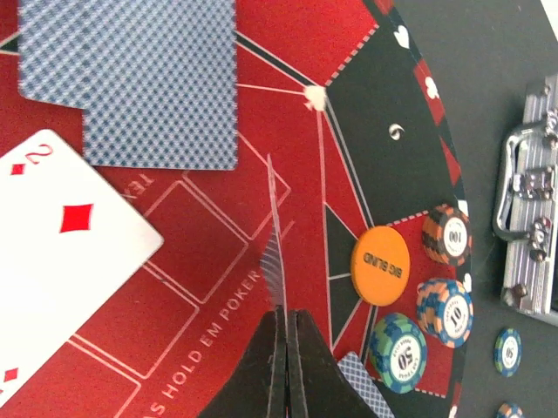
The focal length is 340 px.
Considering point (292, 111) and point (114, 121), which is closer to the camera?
point (114, 121)

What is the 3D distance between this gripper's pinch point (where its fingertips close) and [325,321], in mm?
101

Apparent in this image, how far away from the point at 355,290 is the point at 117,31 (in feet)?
0.576

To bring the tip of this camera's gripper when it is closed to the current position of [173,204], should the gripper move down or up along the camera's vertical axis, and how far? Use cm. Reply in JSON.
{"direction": "up", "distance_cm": 3.6}

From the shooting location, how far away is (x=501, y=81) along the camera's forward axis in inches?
11.85

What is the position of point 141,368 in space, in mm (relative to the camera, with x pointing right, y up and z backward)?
(-55, -65, -139)

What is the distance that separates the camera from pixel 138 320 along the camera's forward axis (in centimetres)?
13.9

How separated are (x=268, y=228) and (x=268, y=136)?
4.7 centimetres

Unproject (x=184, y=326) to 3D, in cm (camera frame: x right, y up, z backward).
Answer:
(-4.0, -5.1, -14.9)

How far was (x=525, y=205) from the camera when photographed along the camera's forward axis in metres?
0.273

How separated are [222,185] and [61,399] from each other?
0.342 ft

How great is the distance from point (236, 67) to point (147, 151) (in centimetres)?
6.2

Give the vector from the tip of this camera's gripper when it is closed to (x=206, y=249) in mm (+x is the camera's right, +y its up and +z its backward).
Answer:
(-34, 15, -60)

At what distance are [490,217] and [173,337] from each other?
0.880 ft

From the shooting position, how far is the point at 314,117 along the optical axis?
7.47 inches

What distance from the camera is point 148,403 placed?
0.140m

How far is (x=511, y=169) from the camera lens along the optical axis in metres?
0.287

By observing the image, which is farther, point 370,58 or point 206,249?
point 370,58

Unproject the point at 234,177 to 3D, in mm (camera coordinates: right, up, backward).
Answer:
(-20, 16, -164)

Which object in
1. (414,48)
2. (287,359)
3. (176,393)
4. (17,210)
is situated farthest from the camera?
(414,48)

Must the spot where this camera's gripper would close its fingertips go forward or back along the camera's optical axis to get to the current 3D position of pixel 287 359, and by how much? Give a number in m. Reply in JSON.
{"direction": "back", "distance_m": 0.025}

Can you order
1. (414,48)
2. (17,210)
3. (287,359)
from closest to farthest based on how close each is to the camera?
(287,359) < (17,210) < (414,48)

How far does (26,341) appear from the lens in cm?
11.8

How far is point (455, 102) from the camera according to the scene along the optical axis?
0.263 meters

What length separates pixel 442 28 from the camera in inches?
10.12

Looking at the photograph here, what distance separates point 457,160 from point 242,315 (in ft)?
0.662
